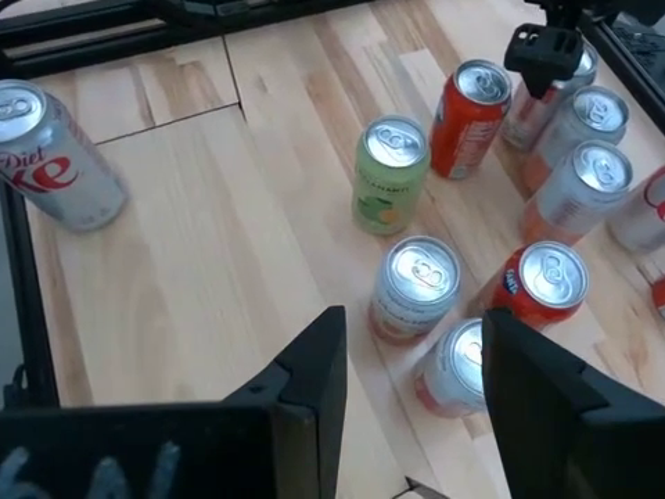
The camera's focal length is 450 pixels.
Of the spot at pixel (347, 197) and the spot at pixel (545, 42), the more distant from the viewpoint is the spot at pixel (347, 197).
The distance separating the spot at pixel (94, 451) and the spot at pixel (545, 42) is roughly 39.9cm.
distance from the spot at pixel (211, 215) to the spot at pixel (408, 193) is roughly 18.5cm
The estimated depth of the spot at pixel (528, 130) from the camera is 49.6cm.
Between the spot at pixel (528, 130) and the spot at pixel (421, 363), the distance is 30.3cm.
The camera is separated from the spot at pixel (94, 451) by 3.5cm.
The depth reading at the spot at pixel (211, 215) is 43.2cm.
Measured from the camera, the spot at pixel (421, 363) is 37.4cm away.
